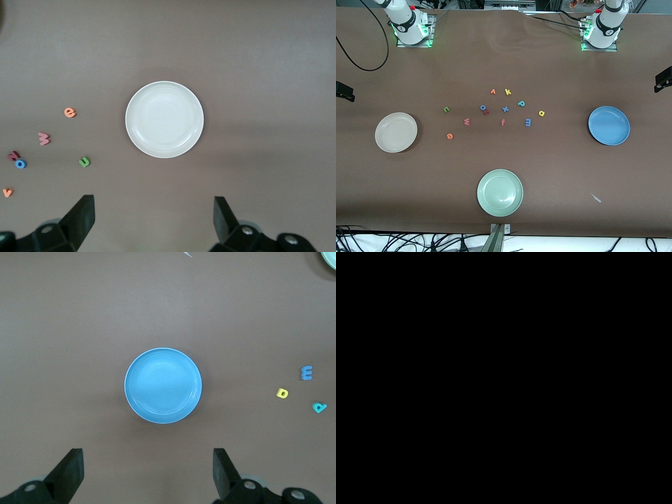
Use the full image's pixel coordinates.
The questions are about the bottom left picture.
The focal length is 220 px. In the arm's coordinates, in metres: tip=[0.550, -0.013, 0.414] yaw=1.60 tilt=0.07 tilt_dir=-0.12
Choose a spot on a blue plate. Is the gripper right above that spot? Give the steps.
Blue plate: pixel (163, 386)
Spot straight below the gripper: (160, 369)
Error right in the picture ≈ 0.008 m
Error up in the picture ≈ -0.045 m
Picture right, in the arm's axes = (cos(yaw), sin(yaw)) = (cos(1.60), sin(1.60)) = (-0.029, 1.000)
Picture up, in the arm's axes = (-sin(yaw), cos(yaw)) = (-1.000, -0.029)
Move = error right * picture right + error up * picture up = 0.008 * (-0.029, 1.000) + (-0.045) * (-1.000, -0.029) = (0.045, 0.009) m
Target = tip + move = (0.550, -0.013) + (0.045, 0.009) = (0.595, -0.004) m
Length of the move = sqrt(0.045^2 + 0.009^2) = 0.046 m
Lined up (within 0.02 m)? 0.046 >= 0.02, so no
